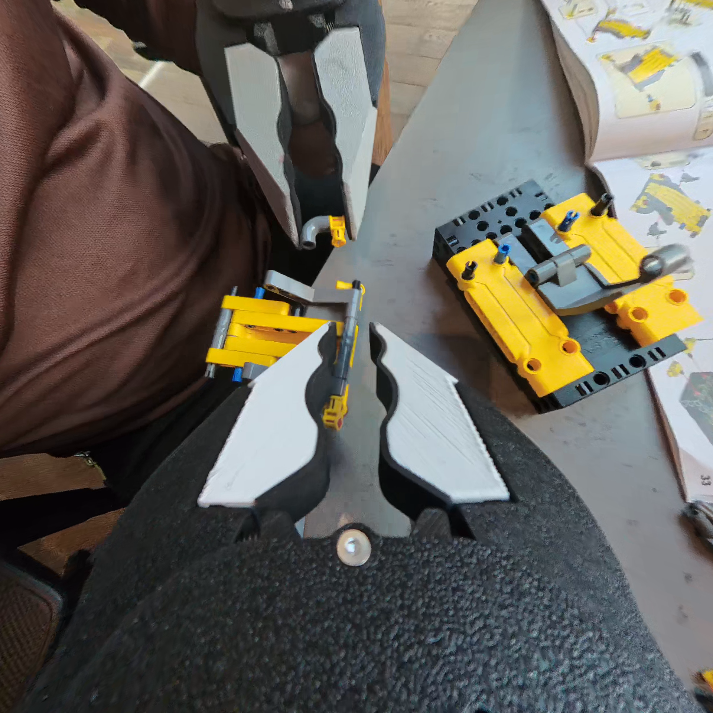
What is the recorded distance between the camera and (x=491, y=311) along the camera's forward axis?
0.131m

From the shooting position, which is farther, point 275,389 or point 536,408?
point 536,408

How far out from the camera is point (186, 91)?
1.320 m

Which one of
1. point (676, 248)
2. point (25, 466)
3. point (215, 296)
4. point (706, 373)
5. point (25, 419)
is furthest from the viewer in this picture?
point (25, 466)

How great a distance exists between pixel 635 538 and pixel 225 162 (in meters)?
0.413

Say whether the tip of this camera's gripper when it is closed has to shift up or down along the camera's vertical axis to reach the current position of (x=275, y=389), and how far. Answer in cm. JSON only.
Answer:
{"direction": "down", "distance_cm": 2.4}

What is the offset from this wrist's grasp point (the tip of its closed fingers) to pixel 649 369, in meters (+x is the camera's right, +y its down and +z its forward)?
(0.139, 0.020, -0.011)

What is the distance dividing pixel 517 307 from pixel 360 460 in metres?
0.103

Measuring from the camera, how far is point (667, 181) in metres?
0.157

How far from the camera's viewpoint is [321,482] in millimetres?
72

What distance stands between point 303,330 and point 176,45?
0.286 metres

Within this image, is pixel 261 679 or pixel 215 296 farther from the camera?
pixel 215 296

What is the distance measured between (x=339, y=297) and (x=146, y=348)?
15.4 centimetres

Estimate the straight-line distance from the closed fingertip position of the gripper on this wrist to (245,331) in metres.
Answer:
0.064

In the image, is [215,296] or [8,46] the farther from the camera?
[215,296]

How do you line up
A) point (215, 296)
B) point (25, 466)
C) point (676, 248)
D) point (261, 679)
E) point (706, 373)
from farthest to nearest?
point (25, 466) > point (215, 296) > point (706, 373) > point (676, 248) > point (261, 679)

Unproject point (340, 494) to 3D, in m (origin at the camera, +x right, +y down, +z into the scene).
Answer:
(-0.008, 0.069, 0.150)

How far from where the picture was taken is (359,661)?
4.0 centimetres

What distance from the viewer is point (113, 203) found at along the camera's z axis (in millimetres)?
185

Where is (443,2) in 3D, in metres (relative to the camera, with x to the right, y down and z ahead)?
(0.373, -1.513, 1.280)

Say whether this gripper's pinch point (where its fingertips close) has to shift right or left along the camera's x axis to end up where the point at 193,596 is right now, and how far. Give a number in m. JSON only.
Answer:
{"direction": "left", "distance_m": 0.024}

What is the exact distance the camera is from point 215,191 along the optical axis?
0.254 meters

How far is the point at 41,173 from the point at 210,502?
21.2 cm

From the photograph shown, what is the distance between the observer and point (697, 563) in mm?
121

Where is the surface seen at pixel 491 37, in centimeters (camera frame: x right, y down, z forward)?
(10.1, -23.8, 22.3)

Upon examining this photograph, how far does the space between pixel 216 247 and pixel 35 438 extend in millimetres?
186

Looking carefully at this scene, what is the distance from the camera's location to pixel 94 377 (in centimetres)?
19.9
